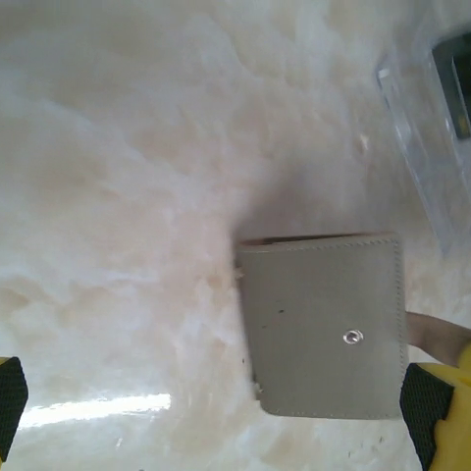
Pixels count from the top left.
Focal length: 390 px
Is the target, the card holder at (325, 334), left or right of where the fingers are?
Right.

Estimate how much forward motion is left before the fingertips draw even with the card holder at (325, 334). Round it. Say it as you would aloud.
Nine centimetres.

